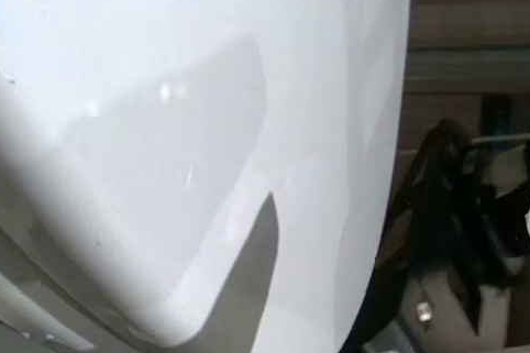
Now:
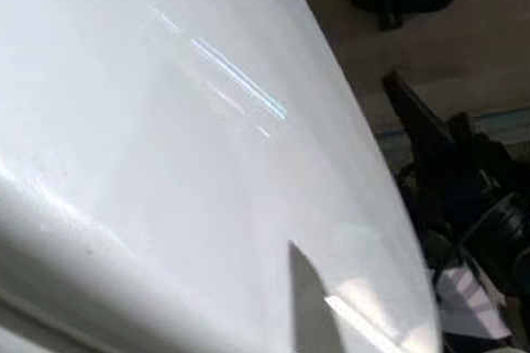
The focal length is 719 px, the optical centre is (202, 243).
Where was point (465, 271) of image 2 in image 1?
out of view
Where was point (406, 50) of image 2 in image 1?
out of view
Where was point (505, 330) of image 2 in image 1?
out of view
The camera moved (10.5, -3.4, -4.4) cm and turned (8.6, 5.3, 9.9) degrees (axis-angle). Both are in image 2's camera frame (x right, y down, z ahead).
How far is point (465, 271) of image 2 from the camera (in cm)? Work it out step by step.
Match in image 1: out of view, so can't triangulate
Depth ≈ 54.4 cm
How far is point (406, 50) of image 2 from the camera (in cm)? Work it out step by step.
Match in image 1: out of view, so can't triangulate
Depth ≈ 152.7 cm
